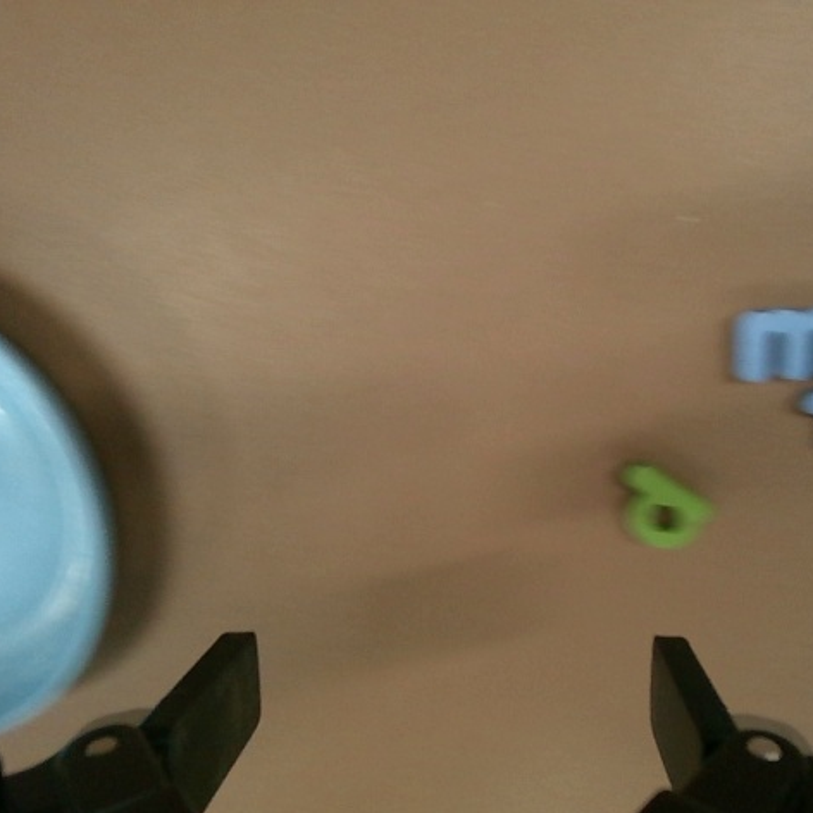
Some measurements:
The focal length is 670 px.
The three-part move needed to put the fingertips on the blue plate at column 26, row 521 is 7.0 in left, 0.5 in up and 4.0 in forward.
